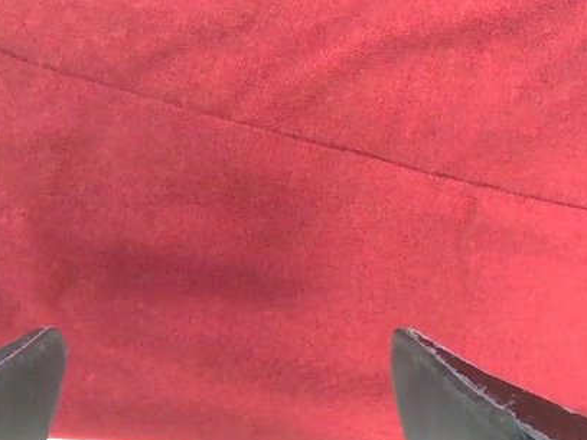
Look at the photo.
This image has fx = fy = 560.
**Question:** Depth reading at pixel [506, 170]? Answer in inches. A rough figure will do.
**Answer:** 8 in

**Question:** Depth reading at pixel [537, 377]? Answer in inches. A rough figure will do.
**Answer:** 9 in

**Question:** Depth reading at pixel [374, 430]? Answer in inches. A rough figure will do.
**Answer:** 9 in

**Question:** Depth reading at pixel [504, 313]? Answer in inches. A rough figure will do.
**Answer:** 9 in

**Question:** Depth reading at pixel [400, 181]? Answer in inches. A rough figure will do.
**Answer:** 8 in

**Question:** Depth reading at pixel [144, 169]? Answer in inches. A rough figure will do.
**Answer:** 7 in

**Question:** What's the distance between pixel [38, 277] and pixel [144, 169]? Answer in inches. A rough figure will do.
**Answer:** 2 in

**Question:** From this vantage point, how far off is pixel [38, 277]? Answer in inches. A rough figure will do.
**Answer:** 7 in

